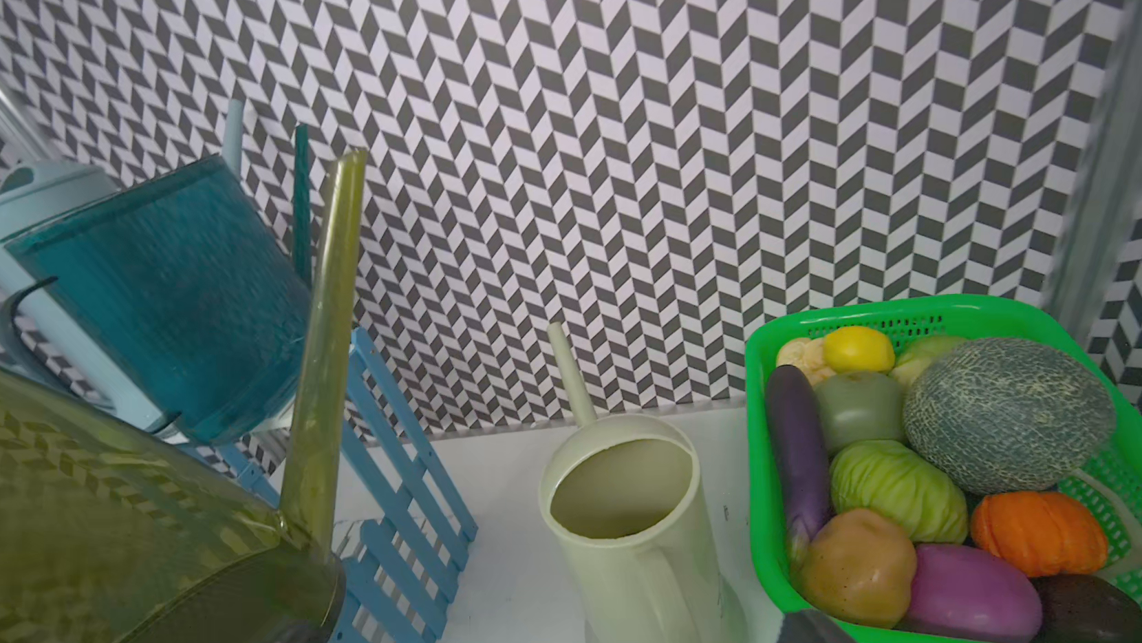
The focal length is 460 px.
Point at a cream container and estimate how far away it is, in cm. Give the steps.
Pixel: (638, 537)
Endpoints: (556, 539), (704, 497)
Size in the image = sqrt((704 - 556)^2 + (539 - 497)^2) = 154 px
Real size: about 9.8 cm
Depth = focal length * real size / size in the image = 460 * 9.8 / 154 = 29.3 cm
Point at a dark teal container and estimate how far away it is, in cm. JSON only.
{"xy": [166, 309], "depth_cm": 36.0}
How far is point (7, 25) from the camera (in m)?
0.56
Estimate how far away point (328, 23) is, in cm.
48.6
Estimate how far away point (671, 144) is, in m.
0.47
